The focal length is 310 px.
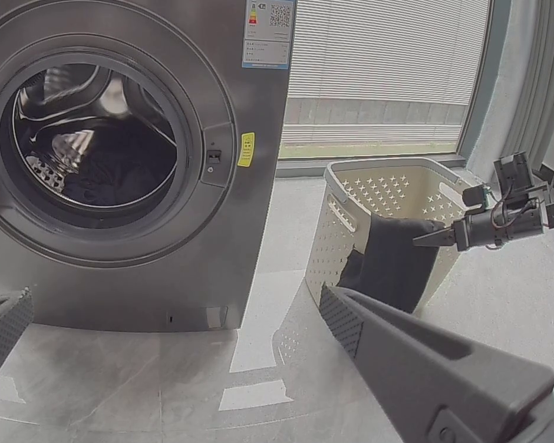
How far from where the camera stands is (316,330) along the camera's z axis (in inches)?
31.52

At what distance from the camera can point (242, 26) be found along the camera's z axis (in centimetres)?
33.2

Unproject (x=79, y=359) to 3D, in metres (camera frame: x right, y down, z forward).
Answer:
(-0.398, 0.331, 0.573)

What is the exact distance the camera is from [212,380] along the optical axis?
640 millimetres

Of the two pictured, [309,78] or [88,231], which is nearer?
[88,231]

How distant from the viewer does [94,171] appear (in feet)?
1.79

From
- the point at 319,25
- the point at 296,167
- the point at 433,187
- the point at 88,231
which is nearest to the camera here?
the point at 88,231

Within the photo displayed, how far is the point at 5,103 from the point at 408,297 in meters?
0.78

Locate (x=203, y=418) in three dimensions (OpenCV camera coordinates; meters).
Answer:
(-0.116, 0.397, 0.572)

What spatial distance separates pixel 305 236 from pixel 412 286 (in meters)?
0.51

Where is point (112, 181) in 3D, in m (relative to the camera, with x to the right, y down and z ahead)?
(-0.330, -0.071, 0.563)

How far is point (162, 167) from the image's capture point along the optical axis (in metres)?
0.56

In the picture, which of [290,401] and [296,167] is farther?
[296,167]

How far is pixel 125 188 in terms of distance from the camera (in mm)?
551

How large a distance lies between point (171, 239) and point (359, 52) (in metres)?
1.18

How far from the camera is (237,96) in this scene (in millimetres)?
389

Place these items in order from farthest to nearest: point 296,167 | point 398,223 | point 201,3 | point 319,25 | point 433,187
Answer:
1. point 296,167
2. point 319,25
3. point 433,187
4. point 398,223
5. point 201,3

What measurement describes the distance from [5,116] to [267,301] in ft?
2.42

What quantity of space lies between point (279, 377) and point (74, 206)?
22.08 inches

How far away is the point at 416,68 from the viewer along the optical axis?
1390mm

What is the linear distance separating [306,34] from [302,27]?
33mm

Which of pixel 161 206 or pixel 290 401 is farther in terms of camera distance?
pixel 290 401

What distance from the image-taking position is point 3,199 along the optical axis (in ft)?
1.23
